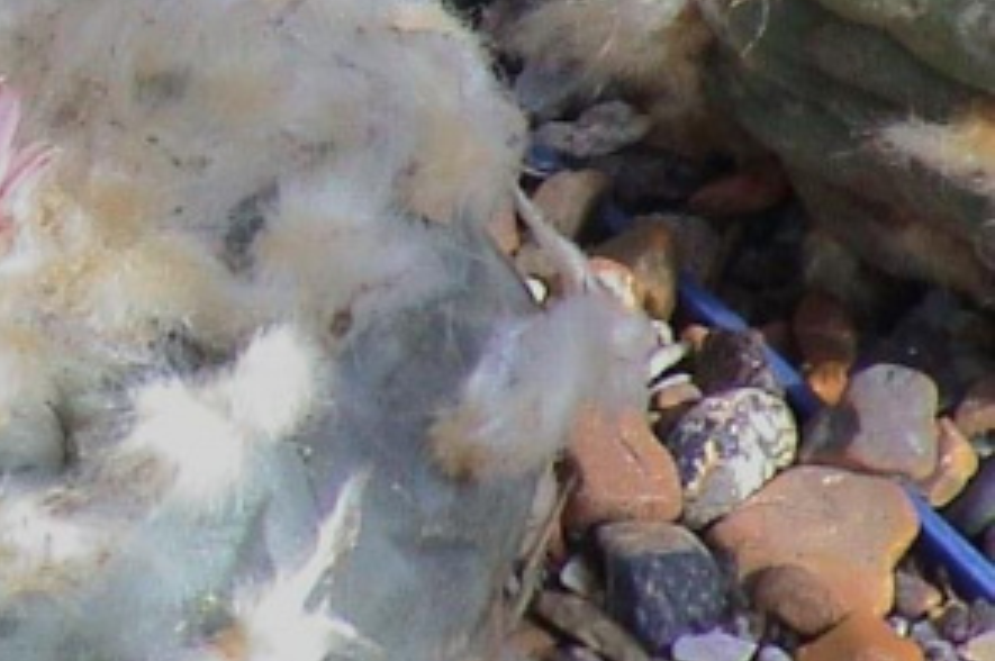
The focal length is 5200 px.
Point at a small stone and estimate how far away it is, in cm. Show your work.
Pixel: (817, 524)
Edge pixels: (706, 534), (915, 517)
Apparent size = sqrt((915 - 706)^2 + (534 - 517)^2) = 210 px
Physical size: about 1.6 cm
Distance = focal length * physical size / apparent size = 5200 * 1.6 / 210 = 39.6 cm
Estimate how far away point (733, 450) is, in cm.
39.2
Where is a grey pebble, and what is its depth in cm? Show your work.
Pixel: (730, 450)
Edge pixels: (683, 521), (777, 396)
Apparent size = sqrt((777 - 683)^2 + (521 - 396)^2) = 156 px
Physical size: about 1.2 cm
Distance = focal length * physical size / apparent size = 5200 * 1.2 / 156 = 40.0 cm
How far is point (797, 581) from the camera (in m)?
0.381
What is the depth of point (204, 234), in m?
0.344
